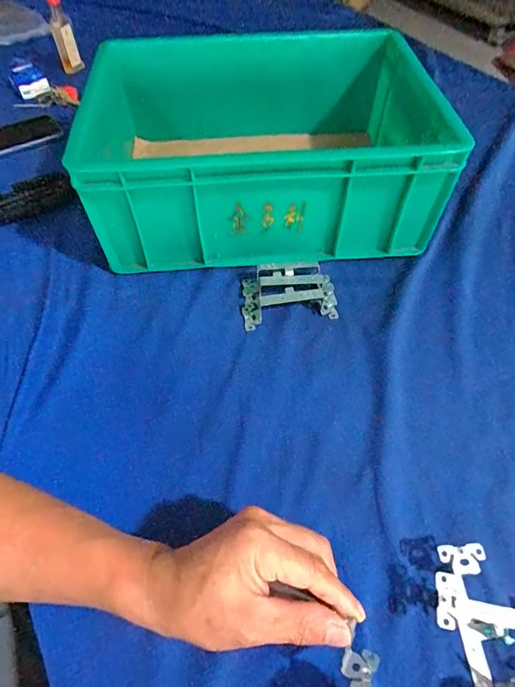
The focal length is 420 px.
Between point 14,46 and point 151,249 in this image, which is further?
point 14,46

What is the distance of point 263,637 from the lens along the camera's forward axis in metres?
0.245

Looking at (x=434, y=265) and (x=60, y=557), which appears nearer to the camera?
(x=60, y=557)

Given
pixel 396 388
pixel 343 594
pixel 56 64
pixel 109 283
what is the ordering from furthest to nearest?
pixel 56 64 > pixel 109 283 > pixel 396 388 > pixel 343 594

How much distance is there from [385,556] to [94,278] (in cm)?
41.9

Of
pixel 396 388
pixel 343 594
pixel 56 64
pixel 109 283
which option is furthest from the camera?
pixel 56 64

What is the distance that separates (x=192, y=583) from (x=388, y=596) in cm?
15.6

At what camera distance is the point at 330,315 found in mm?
469

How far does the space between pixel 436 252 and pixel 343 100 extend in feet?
1.013

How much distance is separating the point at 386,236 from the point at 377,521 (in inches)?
12.72

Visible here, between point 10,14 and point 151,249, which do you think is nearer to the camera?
point 151,249

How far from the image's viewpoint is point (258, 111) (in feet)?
2.148

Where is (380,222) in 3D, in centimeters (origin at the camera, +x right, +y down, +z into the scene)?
(14.4, -14.2, 48.8)

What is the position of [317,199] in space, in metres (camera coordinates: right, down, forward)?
(0.065, -0.156, 0.452)

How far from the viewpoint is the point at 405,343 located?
17.63 inches

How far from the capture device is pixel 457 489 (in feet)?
1.171

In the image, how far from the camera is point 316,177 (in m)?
0.428

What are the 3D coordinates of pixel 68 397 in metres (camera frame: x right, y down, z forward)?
(-0.193, 0.055, 0.424)

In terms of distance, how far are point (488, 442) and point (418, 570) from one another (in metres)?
0.135

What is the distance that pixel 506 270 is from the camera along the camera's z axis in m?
0.501

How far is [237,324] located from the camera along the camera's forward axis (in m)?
0.465

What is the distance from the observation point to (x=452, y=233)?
53.8cm

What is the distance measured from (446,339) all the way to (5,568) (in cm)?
43.7
